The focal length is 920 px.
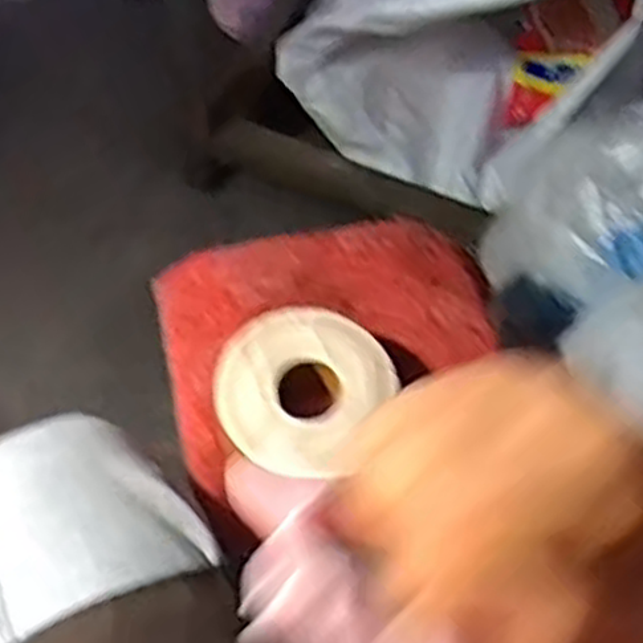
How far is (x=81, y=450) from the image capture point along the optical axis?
18.36 inches

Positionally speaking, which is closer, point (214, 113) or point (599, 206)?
point (599, 206)

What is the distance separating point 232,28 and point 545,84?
397 millimetres

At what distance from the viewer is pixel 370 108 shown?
1.03 metres

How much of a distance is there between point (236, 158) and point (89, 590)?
659mm

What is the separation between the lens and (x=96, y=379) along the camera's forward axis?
2.983 ft

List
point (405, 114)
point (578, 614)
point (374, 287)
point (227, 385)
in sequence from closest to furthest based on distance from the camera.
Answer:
point (578, 614), point (227, 385), point (374, 287), point (405, 114)

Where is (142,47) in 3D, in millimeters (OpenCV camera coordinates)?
(-229, -351, 1151)

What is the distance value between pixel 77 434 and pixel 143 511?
0.05m

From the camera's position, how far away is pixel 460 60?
1.10m

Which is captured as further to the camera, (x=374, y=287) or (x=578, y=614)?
(x=374, y=287)

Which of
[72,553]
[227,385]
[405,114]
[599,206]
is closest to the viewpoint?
[72,553]

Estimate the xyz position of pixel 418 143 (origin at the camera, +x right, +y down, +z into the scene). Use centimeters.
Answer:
(11.4, -20.9, 106.7)

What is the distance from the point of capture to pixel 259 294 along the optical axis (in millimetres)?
572

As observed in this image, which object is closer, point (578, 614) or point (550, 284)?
point (578, 614)

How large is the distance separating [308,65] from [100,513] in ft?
2.09

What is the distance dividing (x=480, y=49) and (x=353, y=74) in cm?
18.8

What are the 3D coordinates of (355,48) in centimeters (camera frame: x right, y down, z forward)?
(3.8, -30.3, 100.2)

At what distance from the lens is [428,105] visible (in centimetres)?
108.4

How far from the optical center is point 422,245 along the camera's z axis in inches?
23.40

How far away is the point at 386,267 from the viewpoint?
0.59m

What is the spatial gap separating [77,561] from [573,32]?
853 mm

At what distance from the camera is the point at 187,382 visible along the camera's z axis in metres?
0.54
